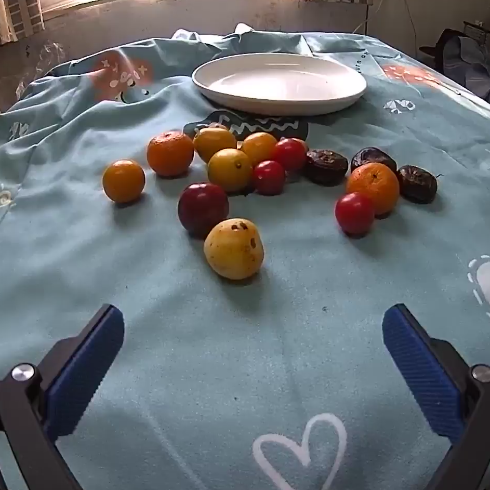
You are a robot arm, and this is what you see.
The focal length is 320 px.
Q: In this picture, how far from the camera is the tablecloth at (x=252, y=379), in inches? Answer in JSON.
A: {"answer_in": 5.9}
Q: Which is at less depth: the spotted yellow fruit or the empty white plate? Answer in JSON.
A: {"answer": "spotted yellow fruit"}
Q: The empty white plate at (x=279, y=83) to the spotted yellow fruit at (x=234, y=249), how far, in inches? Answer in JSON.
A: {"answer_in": 14.5}
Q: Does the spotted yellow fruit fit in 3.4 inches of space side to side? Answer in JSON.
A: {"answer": true}
